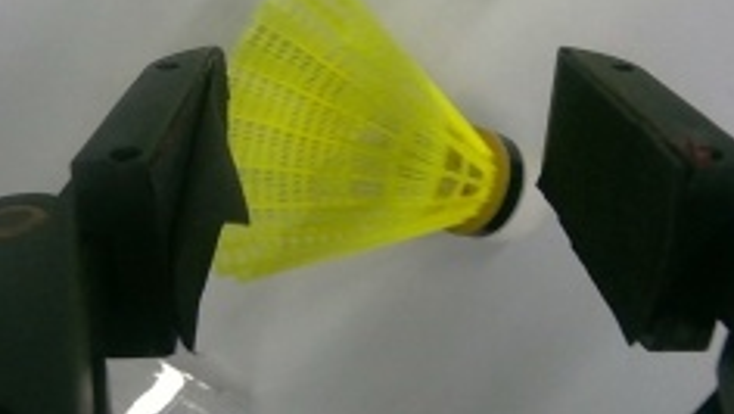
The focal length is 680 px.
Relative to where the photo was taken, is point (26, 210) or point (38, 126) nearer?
point (26, 210)

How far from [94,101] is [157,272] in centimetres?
9.2

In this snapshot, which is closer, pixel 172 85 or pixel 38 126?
pixel 172 85

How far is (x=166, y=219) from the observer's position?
81 millimetres

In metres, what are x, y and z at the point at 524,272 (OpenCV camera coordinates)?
(0.045, 0.018, 0.196)

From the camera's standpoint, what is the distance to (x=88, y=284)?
0.236 feet

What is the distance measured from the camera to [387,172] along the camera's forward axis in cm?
15.5

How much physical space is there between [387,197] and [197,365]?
0.236 feet

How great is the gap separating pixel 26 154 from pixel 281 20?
0.07 m

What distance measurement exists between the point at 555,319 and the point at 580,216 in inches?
4.13

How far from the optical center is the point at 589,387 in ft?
0.70

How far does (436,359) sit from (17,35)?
0.14m

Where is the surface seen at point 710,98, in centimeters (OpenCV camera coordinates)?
(9.8, -3.1, 19.1)

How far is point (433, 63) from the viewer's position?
171mm

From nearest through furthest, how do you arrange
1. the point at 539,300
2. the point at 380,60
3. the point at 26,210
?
1. the point at 26,210
2. the point at 380,60
3. the point at 539,300

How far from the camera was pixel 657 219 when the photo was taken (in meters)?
0.08

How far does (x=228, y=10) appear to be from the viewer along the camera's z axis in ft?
0.51

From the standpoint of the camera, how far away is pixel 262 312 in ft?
0.60

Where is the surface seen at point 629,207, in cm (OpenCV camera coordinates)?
(3.5, 0.0, 9.0)

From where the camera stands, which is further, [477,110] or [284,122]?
[477,110]

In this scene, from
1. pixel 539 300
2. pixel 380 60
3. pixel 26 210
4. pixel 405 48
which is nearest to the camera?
pixel 26 210

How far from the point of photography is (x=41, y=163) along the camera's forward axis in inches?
6.22
